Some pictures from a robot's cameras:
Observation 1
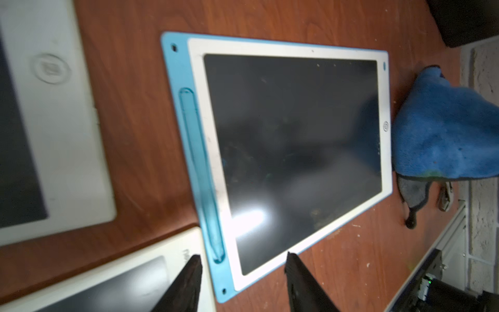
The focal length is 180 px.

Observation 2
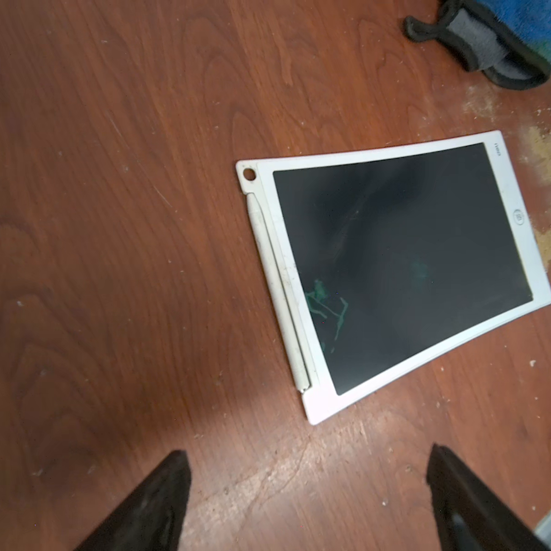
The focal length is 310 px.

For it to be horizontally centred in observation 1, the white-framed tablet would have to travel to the right.
